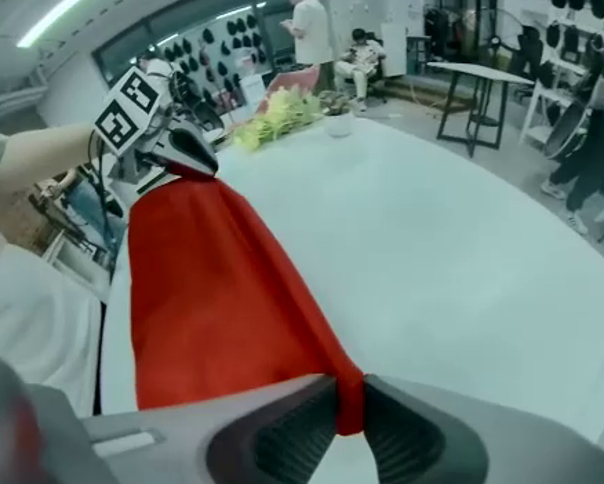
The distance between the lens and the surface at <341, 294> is 18.0 cm.
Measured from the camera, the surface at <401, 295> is 16.0 cm away.
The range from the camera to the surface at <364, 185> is 27.6 cm.
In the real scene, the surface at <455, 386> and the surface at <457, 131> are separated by 276.8 cm, point to point.
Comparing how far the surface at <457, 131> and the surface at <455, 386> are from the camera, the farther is the surface at <457, 131>.
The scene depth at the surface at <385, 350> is 13.5 cm.
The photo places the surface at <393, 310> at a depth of 15.4 cm.
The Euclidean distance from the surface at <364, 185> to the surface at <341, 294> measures 16.6 cm.
